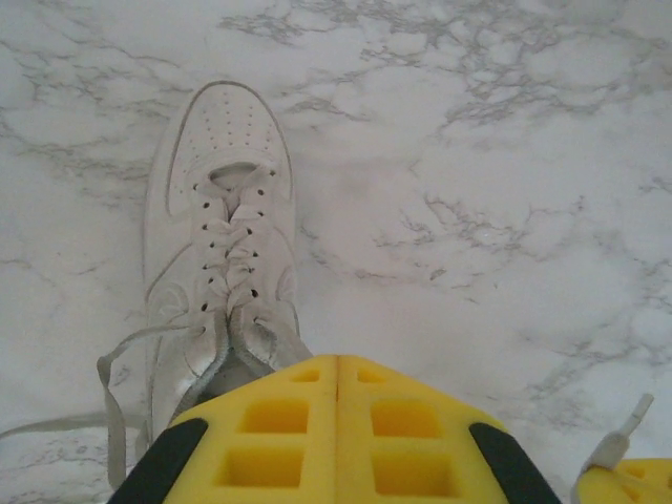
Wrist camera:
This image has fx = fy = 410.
The spot at (466, 141) lies at roughly 34.4 centimeters from the camera.
In camera coordinates, the spot at (264, 231) has a depth of 21.4 centimeters.
Measured point to point, the spot at (466, 141) and the spot at (63, 208) are 30.7 centimeters apart.
